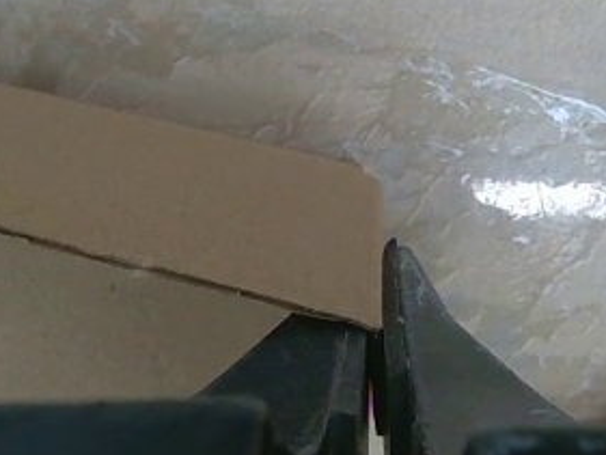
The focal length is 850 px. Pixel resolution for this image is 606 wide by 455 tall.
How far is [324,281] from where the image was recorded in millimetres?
115

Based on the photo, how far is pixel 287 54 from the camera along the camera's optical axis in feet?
0.755

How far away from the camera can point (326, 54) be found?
0.230 meters

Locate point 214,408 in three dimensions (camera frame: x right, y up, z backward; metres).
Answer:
(-0.004, -0.007, -0.036)

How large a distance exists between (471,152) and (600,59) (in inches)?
1.73

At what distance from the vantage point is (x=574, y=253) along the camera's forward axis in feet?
0.797

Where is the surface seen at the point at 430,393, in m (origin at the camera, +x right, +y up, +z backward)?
(0.012, -0.016, -0.083)

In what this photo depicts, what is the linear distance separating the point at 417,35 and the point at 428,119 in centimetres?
2.4

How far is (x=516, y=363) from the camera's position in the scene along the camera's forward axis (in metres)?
0.254

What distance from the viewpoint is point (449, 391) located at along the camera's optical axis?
0.273 feet

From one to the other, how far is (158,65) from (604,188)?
13.0 centimetres

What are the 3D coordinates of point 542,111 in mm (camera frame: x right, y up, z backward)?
(67, 33, -231)

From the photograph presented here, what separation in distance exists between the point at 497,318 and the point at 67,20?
0.147 meters

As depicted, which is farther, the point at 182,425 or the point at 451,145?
the point at 451,145

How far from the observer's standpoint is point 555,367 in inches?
10.01

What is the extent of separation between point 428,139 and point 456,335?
141 mm

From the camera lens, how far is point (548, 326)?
0.250 m

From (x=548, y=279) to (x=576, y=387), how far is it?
0.037 m

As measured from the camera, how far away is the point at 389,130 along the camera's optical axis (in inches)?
9.25
